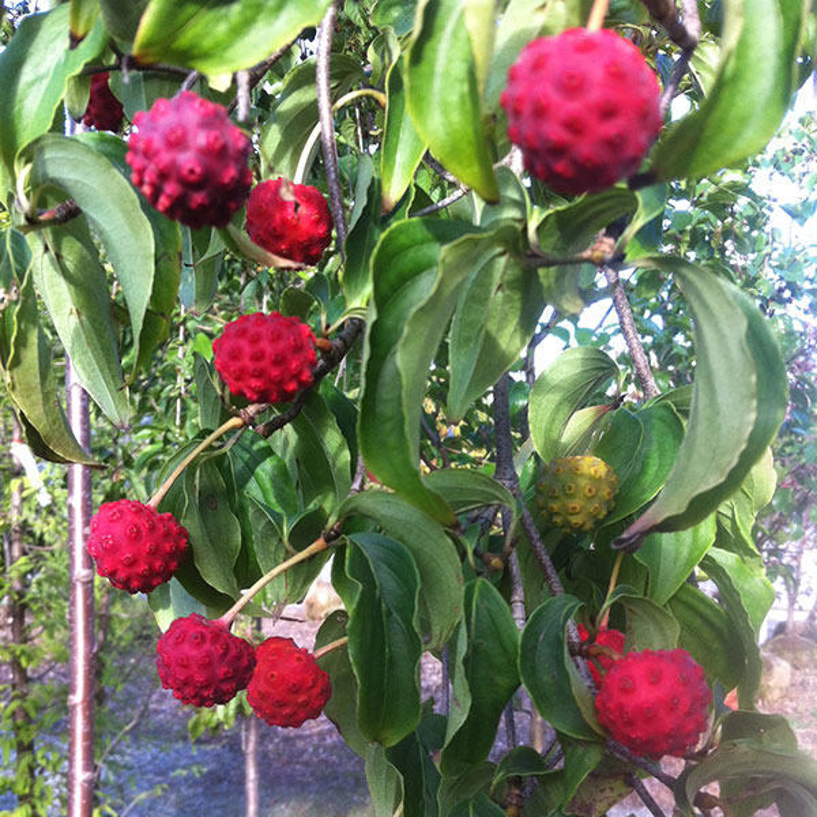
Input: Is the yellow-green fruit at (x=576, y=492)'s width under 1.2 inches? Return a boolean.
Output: true
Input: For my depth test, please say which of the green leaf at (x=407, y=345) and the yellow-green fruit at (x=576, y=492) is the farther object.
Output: the yellow-green fruit
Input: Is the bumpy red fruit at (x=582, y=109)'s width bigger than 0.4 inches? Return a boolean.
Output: true
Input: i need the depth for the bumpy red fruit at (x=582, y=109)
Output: 9.0 inches
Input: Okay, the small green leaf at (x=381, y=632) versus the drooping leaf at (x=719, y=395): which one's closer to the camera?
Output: the drooping leaf
